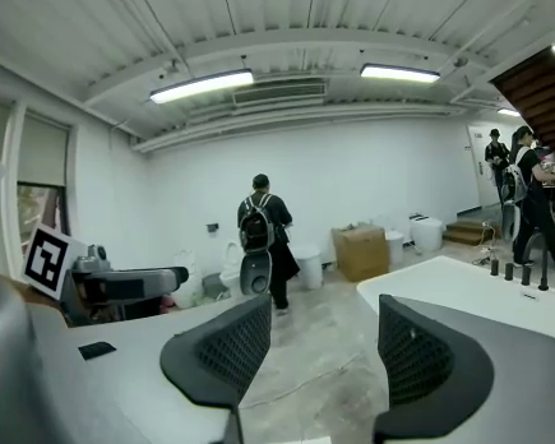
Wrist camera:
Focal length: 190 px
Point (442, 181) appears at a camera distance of 9.4 ft.
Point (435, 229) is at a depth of 8.0 ft.
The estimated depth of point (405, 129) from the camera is 9.4 ft.
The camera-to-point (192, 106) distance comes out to 8.5 ft.
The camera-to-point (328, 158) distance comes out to 9.9 ft.
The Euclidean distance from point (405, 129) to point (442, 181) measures 4.3 ft.
